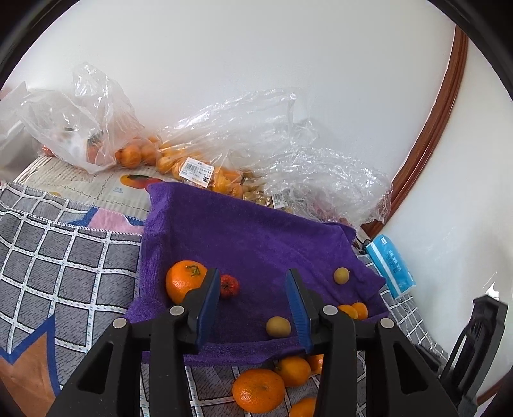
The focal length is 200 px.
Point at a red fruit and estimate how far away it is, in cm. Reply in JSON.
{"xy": [230, 287], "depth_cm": 18.0}
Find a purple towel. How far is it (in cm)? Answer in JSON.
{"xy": [253, 242], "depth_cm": 27.9}
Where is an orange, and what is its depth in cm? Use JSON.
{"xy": [294, 370], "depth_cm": 13.3}
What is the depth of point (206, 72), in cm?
29.1
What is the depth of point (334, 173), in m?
0.337
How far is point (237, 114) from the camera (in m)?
0.301
